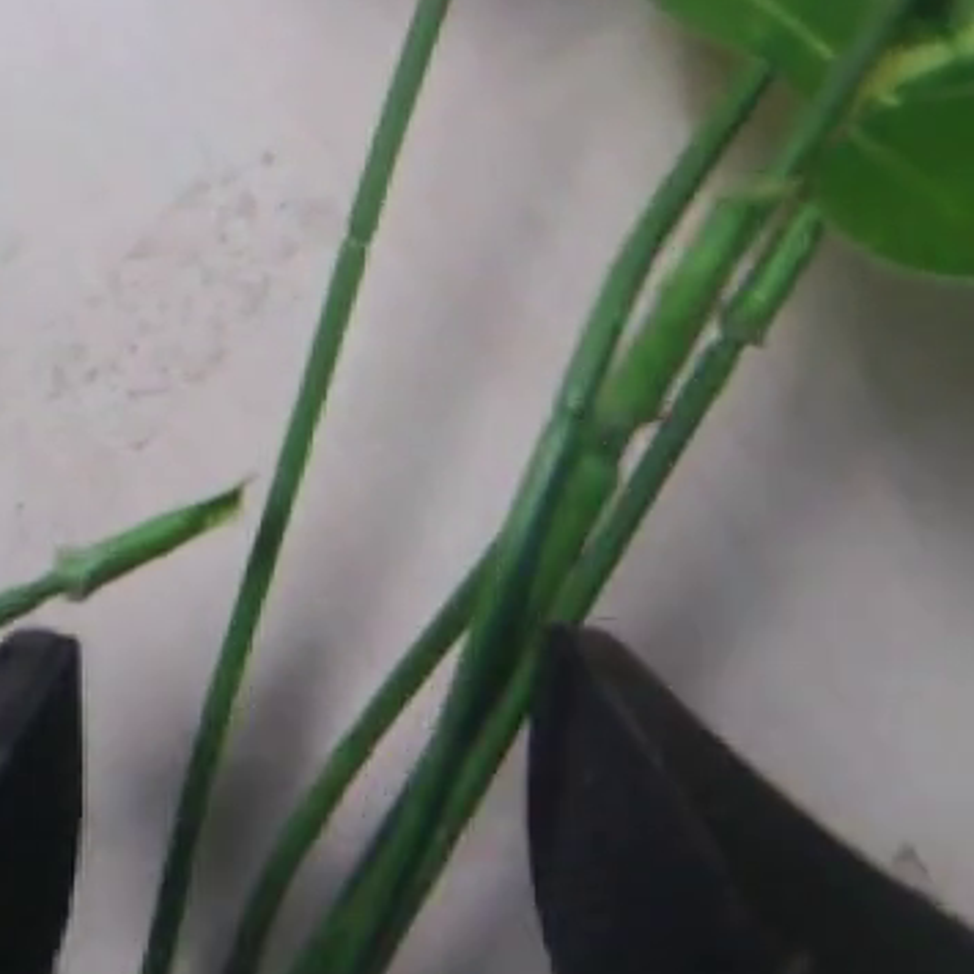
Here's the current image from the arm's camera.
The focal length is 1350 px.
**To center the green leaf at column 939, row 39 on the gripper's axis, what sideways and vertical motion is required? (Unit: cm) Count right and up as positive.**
5.1, 5.8

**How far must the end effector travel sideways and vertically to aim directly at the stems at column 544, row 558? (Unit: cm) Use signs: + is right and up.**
2.4, 0.4

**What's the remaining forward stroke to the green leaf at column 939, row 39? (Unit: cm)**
0.9

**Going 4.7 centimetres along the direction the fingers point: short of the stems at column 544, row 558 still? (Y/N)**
N

